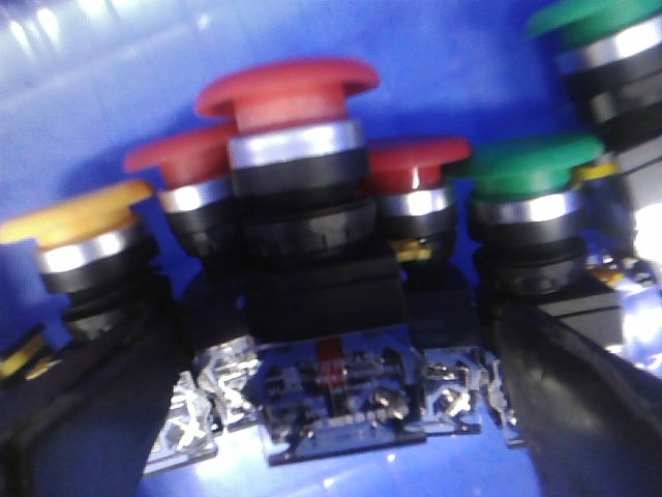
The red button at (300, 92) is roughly 0.01 meters across.
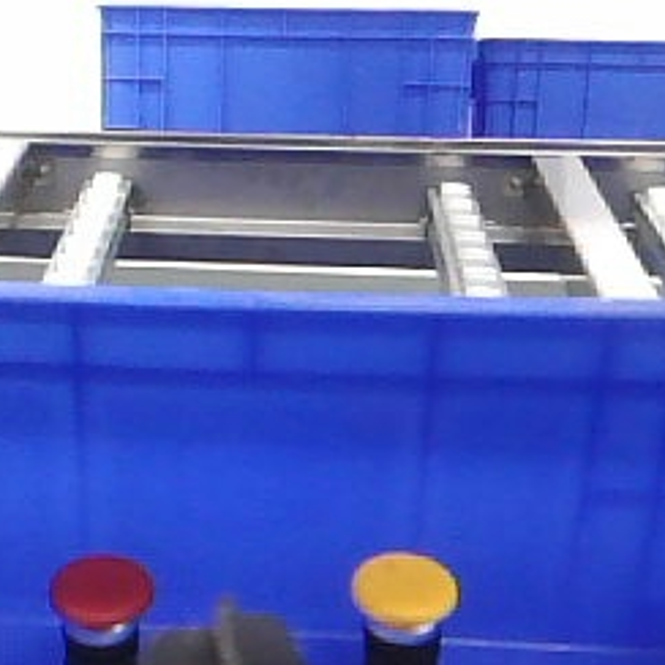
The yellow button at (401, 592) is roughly 0.04 meters across.
